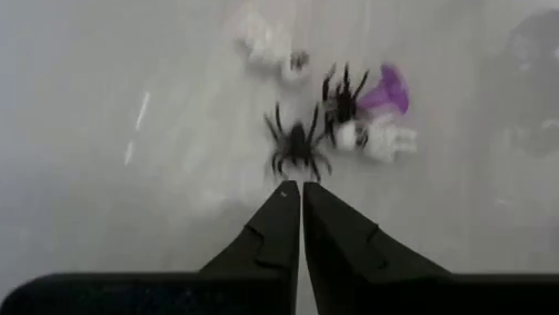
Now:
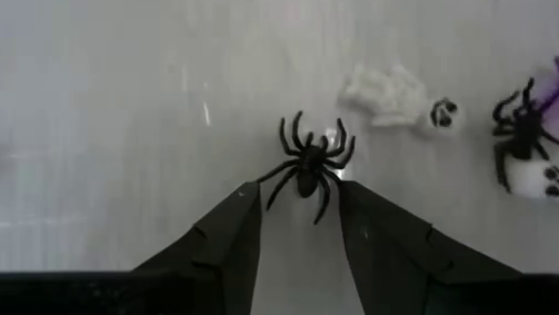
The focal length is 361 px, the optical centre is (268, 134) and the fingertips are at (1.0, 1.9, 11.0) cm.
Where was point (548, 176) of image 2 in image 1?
[357, 131]
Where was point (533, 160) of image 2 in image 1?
[349, 121]
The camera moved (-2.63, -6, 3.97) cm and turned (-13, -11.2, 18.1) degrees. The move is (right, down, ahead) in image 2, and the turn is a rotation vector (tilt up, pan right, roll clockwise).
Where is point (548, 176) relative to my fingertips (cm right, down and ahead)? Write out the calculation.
Same point in image 1: (357, 131)
Lens distortion: small
Corrected for the turn = (357, 131) rotated by (13, 11.2, -18.1) degrees = (421, 2)
Disparity in y = 2 − 176 = -174 px
Pixels from centre = 2 − 134 = -132 px
Depth = (focal length × move down − pixels from centre × move ahead) ÷ disparity = (361 × (-6) − (-132) × 3.97) ÷ (-174) = (-2166 − (-524.04)) ÷ (-174) = -1641.96 ÷ (-174) = 9.4 cm
Right of the camera = (x − centre x) × depth ÷ focal length = (548 − 268) × 9.4 ÷ 361 = 7.3 cm
Down from the camera = (y − centre y) × depth ÷ focal length = (176 − 134) × 9.4 ÷ 361 = 1.1 cm
Offset = (right, down, depth) − fingertips = (7.3, 1.1, 9.4) − (1.0, 1.9, 11.0) = (6.3, -0.8, -1.6) cm
Would closing now pinch that exact spot? no
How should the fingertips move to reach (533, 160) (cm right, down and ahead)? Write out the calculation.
Same point in image 1: (349, 121)
Lens distortion: small
Corrected for the turn = (349, 121) rotated by (13, 11.2, -18.1) degrees = (409, -6)
Disparity in y = -6 − 160 = -166 px
Pixels from centre = -6 − 134 = -140 px
Depth = (focal length × move down − pixels from centre × move ahead) ÷ disparity = (361 × (-6) − (-140) × 3.97) ÷ (-166) = (-2166 − (-555.8)) ÷ (-166) = -1610.2 ÷ (-166) = 9.7 cm
Right of the camera = (x − centre x) × depth ÷ focal length = (533 − 268) × 9.7 ÷ 361 = 7.1 cm
Down from the camera = (y − centre y) × depth ÷ focal length = (160 − 134) × 9.7 ÷ 361 = 0.7 cm
Offset = (right, down, depth) − fingertips = (7.1, 0.7, 9.7) − (1.0, 1.9, 11.0) = (6.1, -1.2, -1.3) cm
Would closing now pinch that exact spot? no
